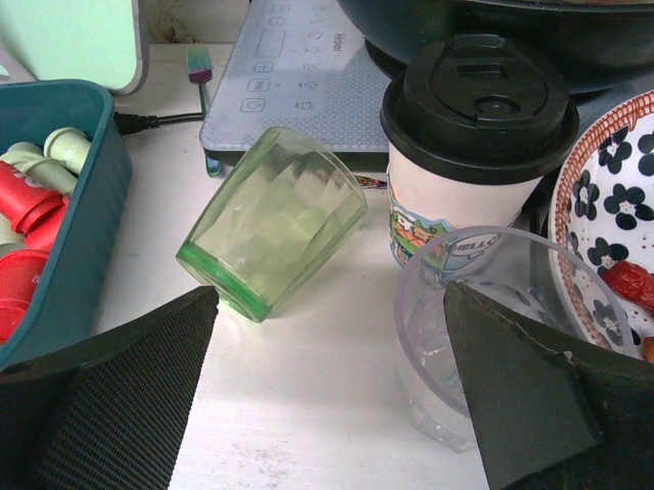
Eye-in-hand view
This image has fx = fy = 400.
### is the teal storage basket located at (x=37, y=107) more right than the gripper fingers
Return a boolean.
False

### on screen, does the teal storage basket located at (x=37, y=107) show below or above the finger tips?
Above

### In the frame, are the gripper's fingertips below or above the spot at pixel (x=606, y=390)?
Above

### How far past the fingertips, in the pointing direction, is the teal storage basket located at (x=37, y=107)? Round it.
19 centimetres

